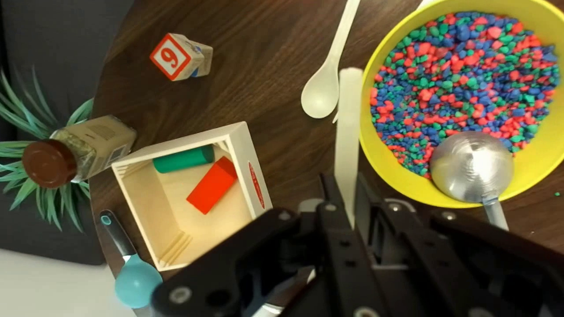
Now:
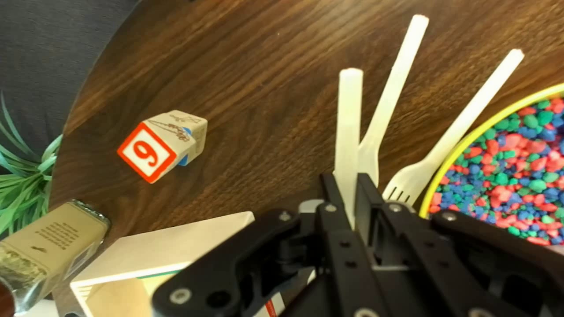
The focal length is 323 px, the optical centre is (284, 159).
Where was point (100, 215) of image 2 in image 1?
[131, 127]
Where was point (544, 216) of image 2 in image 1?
[457, 112]
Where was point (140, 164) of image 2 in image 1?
[165, 66]
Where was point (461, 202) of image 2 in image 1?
[394, 98]
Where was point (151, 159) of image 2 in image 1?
[173, 62]
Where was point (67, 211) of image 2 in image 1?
[107, 120]
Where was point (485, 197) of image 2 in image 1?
[416, 100]
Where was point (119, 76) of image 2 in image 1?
[148, 15]
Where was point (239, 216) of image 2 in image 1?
[236, 125]
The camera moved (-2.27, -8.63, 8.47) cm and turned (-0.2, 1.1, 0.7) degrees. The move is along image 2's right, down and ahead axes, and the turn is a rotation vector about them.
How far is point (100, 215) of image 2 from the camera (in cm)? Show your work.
Same point in image 1: (131, 127)
Lens distortion: small
Corrected for the turn = (131, 127) rotated by (0.2, -1.1, -0.7) degrees = (123, 127)
Disparity in y = 127 − 215 = -88 px
Pixels from centre = 127 − 159 = -32 px
Depth = (focal length × move down − pixels from centre × move ahead) ÷ disparity = (323 × (-8.63) − (-32) × 8.47) ÷ (-88) = (-2787.49 − (-271.04)) ÷ (-88) = -2516.45 ÷ (-88) = 28.6 cm
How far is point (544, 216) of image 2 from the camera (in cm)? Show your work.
Same point in image 1: (457, 112)
Lens distortion: small
Corrected for the turn = (457, 112) rotated by (0.2, -1.1, -0.7) degrees = (449, 109)
Disparity in y = 109 − 216 = -107 px
Pixels from centre = 109 − 159 = -50 px
Depth = (focal length × move down − pixels from centre × move ahead) ÷ disparity = (323 × (-8.63) − (-50) × 8.47) ÷ (-107) = (-2787.49 − (-423.5)) ÷ (-107) = -2363.99 ÷ (-107) = 22.1 cm
